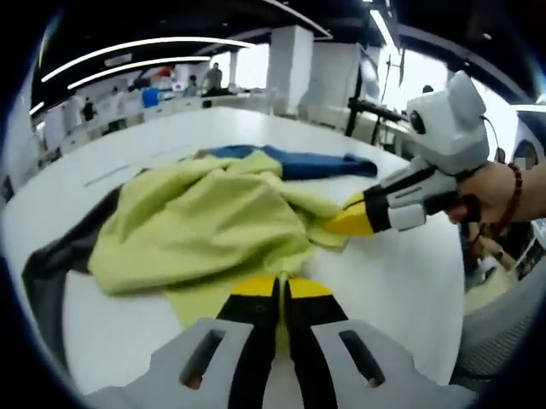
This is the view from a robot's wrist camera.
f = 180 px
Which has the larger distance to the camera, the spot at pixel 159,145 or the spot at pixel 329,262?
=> spot at pixel 159,145
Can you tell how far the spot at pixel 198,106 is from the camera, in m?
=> 2.019
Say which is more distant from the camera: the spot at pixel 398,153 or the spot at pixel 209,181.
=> spot at pixel 398,153
